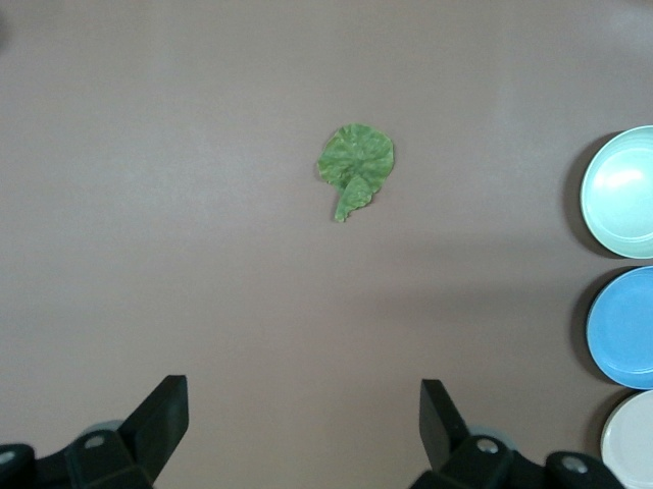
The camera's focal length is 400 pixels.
<question>Tell me the distance from the viewpoint to the mint-green plate at (621, 193). In millimeters, please. Roughly is fine.</question>
<answer>Approximately 603 mm.</answer>
<question>How far does the spot at pixel (479, 98) lie from the point of view of this shot in millimeters? Roughly is fine.</question>
<answer>Approximately 595 mm.</answer>
<question>Estimate the distance from the camera to the spot at pixel (261, 395). In millimeters, please. Roughly is fine.</question>
<answer>Approximately 640 mm.</answer>
<question>Estimate how far from the lens the spot at pixel (210, 29) is. In millimeters, please. Roughly is fine.</question>
<answer>Approximately 583 mm.</answer>
<question>If I'm looking through this camera, how far away is the spot at pixel (43, 151) in millimeters? Roughly is fine.</question>
<answer>Approximately 599 mm.</answer>
<question>What is the depth value of the spot at pixel (377, 155) in millimeters? Roughly is fine.</question>
<answer>Approximately 596 mm.</answer>
<question>How far is the spot at pixel (222, 335) from where the picture was taken in millimeters? Roughly is fine.</question>
<answer>Approximately 630 mm.</answer>
<question>Tell me how far it is between the spot at pixel (261, 395) and the mint-green plate at (621, 193). In millimeters, please. Roughly is fine.</question>
<answer>Approximately 648 mm.</answer>
